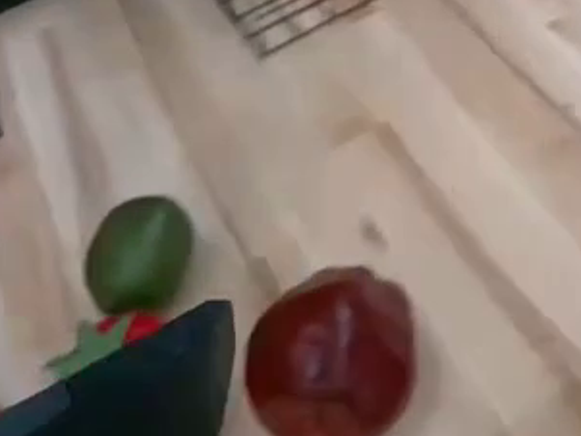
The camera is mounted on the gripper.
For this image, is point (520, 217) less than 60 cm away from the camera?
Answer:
Yes.
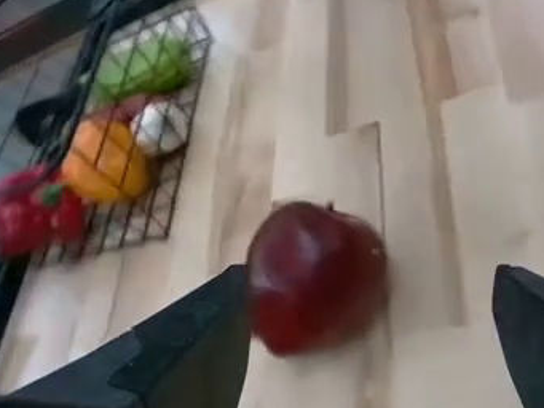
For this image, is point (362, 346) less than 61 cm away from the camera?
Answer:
Yes.
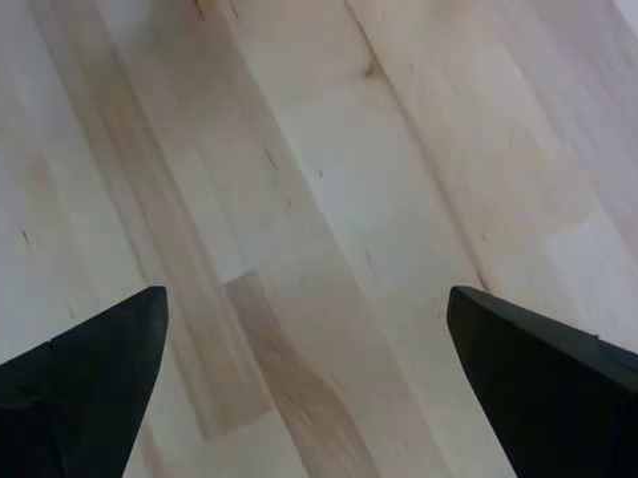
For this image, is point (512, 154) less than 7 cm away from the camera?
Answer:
No.
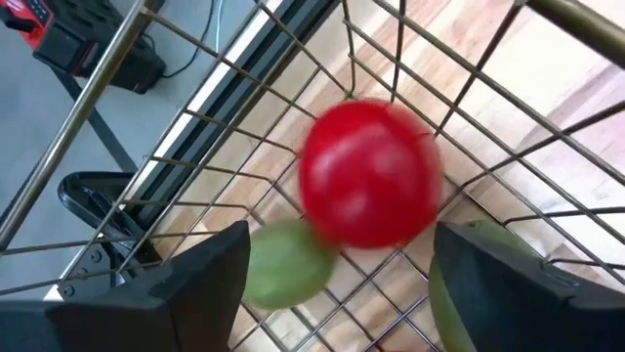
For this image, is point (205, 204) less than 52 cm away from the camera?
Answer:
Yes.
